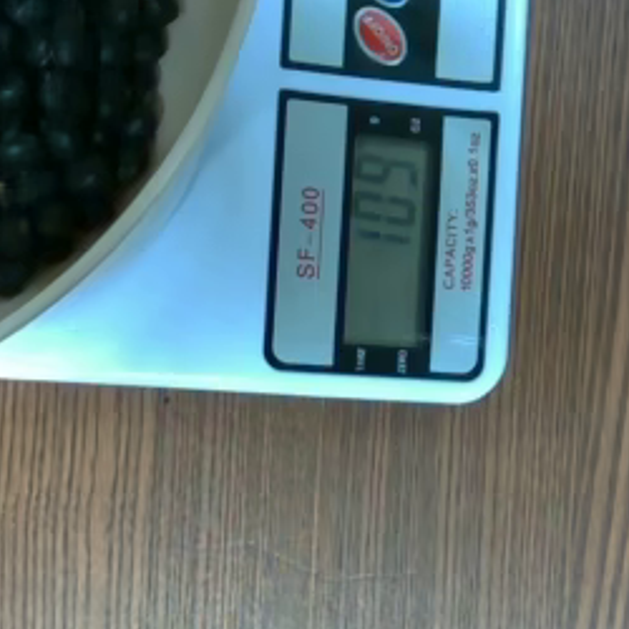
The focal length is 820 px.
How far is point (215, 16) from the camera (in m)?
0.155
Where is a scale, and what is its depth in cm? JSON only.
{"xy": [315, 283], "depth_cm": 20.0}
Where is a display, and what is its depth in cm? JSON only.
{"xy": [383, 320], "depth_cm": 20.3}
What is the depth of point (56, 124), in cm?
16.6
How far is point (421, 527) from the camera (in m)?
0.223
